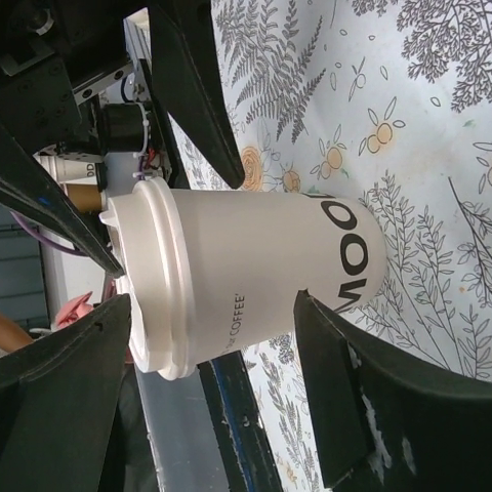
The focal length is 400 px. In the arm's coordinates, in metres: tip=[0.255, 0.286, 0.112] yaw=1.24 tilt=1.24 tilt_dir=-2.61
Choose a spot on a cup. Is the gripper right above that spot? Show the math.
Cup: pixel (217, 261)
Spot straight below the gripper: (212, 302)
Gap right in the image ≈ -0.004 m
Gap up in the image ≈ 0.015 m
Image right, in the arm's axes = (cos(yaw), sin(yaw)) = (cos(1.24), sin(1.24)) = (0.325, 0.946)
Image up, in the arm's axes = (-sin(yaw), cos(yaw)) = (-0.946, 0.325)
Move = gap right × image right + gap up × image up = -0.004 × (0.325, 0.946) + 0.015 × (-0.946, 0.325) = (-0.015, 0.001) m
New position = tip + move = (0.255, 0.286) + (-0.015, 0.001) = (0.240, 0.287) m
Distance to move = √((-0.015)² + 0.001²) = 0.015 m
Lined up (within 0.02 m)? 0.015 < 0.02, so yes
